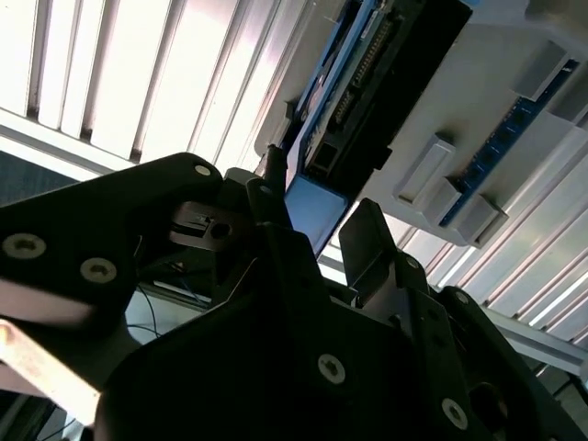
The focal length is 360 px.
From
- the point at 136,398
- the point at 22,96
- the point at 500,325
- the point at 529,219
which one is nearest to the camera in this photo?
the point at 136,398

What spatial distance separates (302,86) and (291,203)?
0.152 m

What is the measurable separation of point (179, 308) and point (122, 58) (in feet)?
3.868

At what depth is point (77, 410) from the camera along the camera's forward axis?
2.37 inches

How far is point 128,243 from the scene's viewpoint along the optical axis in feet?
0.243

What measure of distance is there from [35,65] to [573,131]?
0.398 m

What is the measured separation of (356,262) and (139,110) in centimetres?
21.9

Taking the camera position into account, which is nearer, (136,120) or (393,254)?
(393,254)

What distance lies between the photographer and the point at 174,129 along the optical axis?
0.279 metres

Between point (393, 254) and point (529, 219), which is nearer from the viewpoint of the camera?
point (393, 254)

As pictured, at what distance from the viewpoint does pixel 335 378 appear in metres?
0.062

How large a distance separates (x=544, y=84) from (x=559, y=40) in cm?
12.9

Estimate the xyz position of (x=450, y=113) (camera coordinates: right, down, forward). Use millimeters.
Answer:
(114, -76, 262)

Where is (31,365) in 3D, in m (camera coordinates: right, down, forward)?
(-0.045, 0.025, 0.062)

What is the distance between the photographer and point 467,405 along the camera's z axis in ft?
0.227

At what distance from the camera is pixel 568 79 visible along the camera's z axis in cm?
24.7

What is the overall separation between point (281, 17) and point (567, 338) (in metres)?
0.427

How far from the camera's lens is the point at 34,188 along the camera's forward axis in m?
1.244

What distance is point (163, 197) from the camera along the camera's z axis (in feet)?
0.297

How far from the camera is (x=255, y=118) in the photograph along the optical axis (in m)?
0.273

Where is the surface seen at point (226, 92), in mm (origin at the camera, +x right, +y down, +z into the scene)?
(-48, -92, 264)

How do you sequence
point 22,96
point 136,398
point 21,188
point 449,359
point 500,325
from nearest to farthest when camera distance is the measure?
point 136,398
point 449,359
point 22,96
point 500,325
point 21,188

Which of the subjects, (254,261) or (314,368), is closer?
(314,368)
